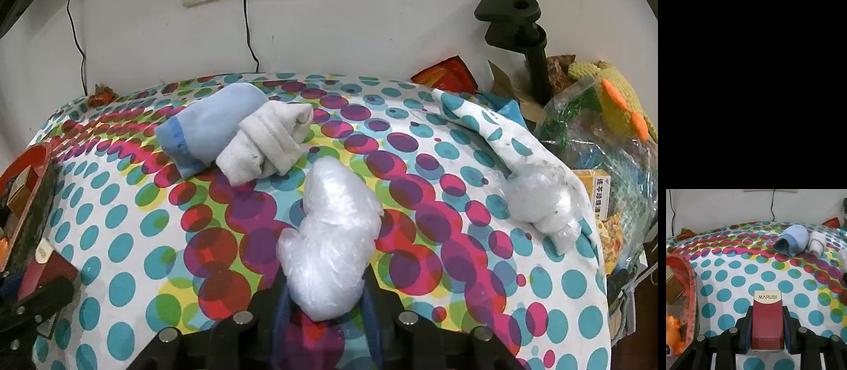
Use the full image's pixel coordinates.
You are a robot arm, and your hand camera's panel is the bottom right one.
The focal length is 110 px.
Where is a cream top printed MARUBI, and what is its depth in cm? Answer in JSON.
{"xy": [767, 296], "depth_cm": 10.9}
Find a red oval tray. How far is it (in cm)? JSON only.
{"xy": [691, 274], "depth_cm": 13.4}
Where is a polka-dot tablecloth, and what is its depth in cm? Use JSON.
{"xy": [736, 281], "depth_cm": 17.5}
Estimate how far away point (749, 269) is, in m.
0.192
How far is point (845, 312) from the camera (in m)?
0.140
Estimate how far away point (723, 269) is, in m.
0.190
